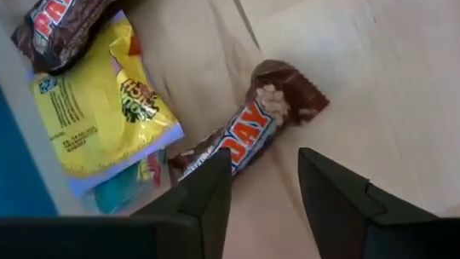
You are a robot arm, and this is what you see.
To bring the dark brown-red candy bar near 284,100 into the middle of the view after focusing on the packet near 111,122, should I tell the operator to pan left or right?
right

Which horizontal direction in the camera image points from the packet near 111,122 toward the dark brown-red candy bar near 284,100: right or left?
right

